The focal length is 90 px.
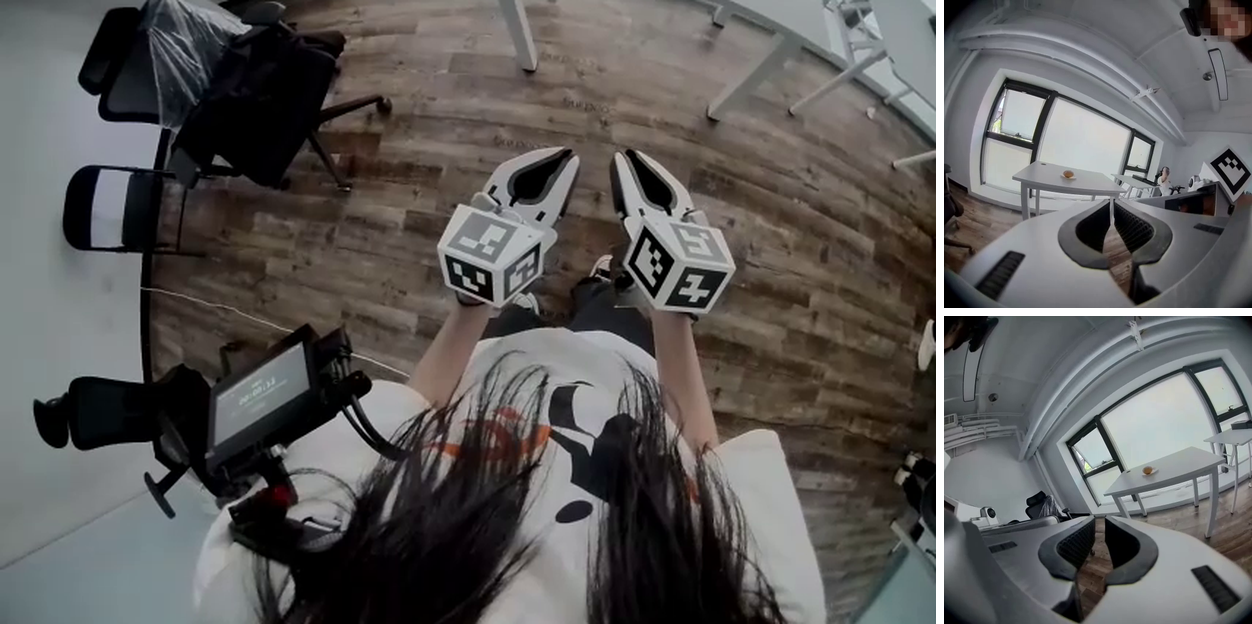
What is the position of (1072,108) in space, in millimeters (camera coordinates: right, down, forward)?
(-449, -763, 1453)

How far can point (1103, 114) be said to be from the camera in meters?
1.595

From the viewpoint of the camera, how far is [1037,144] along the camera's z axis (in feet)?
4.099

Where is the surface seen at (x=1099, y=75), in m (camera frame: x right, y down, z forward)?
(-0.017, -0.996, 0.949)

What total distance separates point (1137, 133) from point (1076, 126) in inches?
52.61

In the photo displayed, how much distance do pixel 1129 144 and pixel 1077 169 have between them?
122.9 cm

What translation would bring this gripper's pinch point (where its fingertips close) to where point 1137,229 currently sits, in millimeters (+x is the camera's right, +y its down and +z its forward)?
(4, 11, -49)

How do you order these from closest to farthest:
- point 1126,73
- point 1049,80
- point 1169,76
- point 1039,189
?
point 1039,189
point 1126,73
point 1049,80
point 1169,76

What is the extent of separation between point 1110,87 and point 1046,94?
981mm

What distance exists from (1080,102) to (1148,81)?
1.517m

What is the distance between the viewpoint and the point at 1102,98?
1256 mm

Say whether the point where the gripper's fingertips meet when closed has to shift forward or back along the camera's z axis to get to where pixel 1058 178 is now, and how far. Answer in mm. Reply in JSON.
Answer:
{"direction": "forward", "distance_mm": 607}

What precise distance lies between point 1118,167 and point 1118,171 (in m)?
0.082

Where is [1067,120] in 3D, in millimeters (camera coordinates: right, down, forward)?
(-511, -547, 1453)

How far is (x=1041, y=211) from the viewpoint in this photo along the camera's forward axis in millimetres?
1108

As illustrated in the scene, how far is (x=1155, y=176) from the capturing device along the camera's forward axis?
1.921m

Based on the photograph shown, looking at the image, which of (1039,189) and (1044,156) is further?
(1044,156)

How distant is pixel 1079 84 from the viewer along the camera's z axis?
3.631ft

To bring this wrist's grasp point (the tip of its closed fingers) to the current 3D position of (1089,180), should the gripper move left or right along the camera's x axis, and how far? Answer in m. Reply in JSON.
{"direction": "left", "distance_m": 0.108}

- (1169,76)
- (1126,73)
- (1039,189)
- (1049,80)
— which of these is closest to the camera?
(1039,189)

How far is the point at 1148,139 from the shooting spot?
2077mm

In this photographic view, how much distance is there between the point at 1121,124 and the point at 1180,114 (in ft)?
7.961

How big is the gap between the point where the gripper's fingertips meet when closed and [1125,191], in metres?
0.777

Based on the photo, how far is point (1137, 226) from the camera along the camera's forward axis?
2.29 inches

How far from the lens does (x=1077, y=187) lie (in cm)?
64.2

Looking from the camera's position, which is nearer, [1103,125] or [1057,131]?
[1057,131]

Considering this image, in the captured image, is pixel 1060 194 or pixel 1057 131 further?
pixel 1060 194
